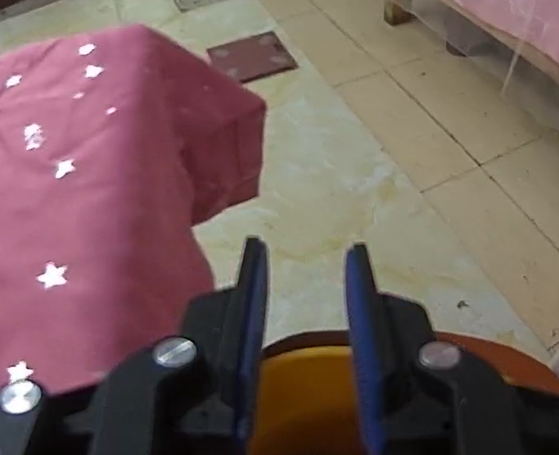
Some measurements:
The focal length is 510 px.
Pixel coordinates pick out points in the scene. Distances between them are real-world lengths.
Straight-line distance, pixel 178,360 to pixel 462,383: 46 millimeters.
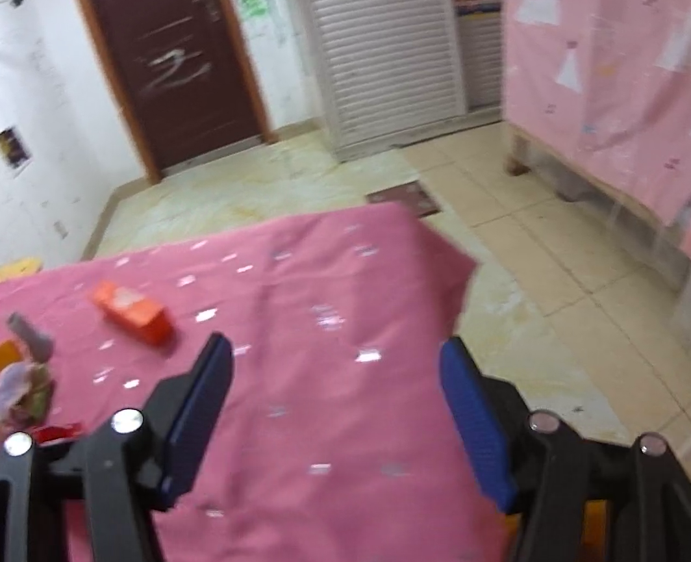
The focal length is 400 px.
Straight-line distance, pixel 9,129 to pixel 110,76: 855 millimeters.
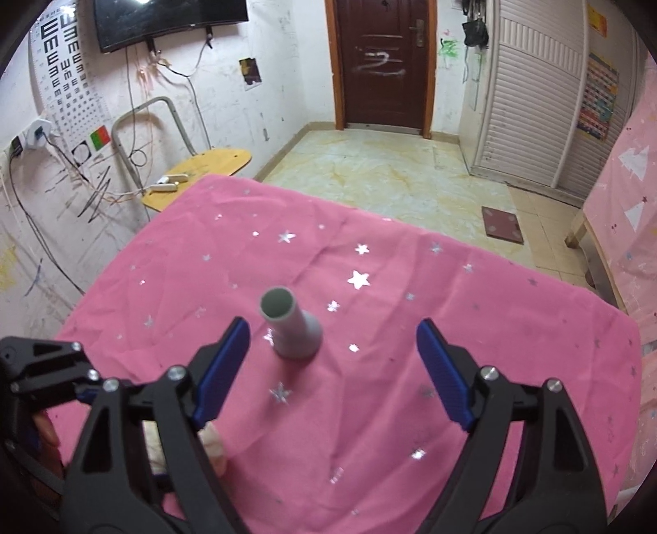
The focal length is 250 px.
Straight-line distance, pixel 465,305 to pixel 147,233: 336 millimeters.
